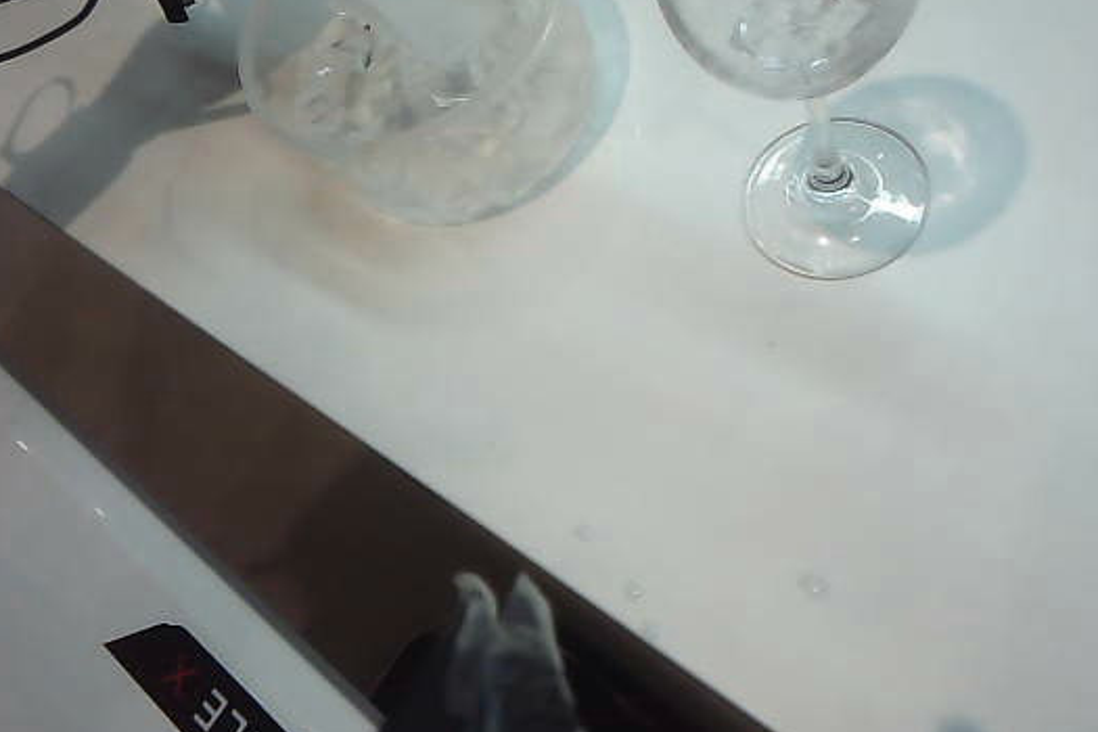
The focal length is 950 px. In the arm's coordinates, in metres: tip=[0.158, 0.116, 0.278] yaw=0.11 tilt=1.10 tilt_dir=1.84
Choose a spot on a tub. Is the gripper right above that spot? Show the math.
Tub: pixel (415, 53)
Spot straight below the gripper: below the image
Error right in the image ≈ -0.152 m
Error up in the image ≈ 0.288 m
Image right, in the arm's axes = (cos(yaw), sin(yaw)) = (cos(0.11), sin(0.11)) = (0.994, 0.110)
Image up, in the arm's axes = (-sin(yaw), cos(yaw)) = (-0.110, 0.994)
Move = error right · image right + error up · image up = -0.152 · (0.994, 0.110) + 0.288 · (-0.110, 0.994) = (-0.183, 0.270) m
New position = tip + move = (0.158, 0.116) + (-0.183, 0.270) = (-0.025, 0.386) m
Length of the move = √((-0.183)² + 0.270²) = 0.326 m
Lined up (within 0.02 m)? 0.326 ≥ 0.02, so no
